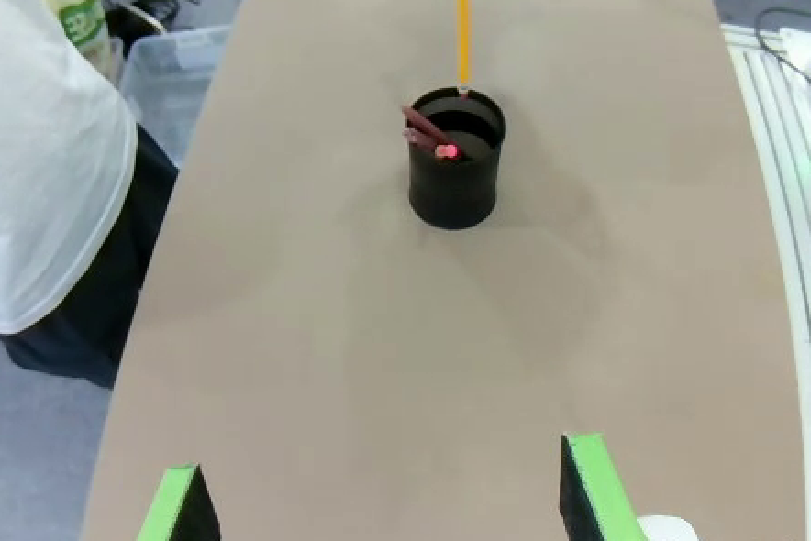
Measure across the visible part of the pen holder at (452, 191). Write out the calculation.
True size ≈ 11.8 cm
Opposite edges: (449, 229), (461, 95)
Size in the image = sqrt((461 - 449)^2 + (229 - 95)^2) = 135 px
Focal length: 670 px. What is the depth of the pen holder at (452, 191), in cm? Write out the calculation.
Depth = focal length * true size / size in the image = 670 * 11.8 / 135 = 58.6 cm
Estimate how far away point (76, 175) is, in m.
0.700
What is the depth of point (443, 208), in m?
0.574
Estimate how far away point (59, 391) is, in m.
1.551
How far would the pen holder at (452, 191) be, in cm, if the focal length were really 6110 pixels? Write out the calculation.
Depth = focal length * true size / size in the image = 6110 * 11.8 / 135 = 534.1 cm
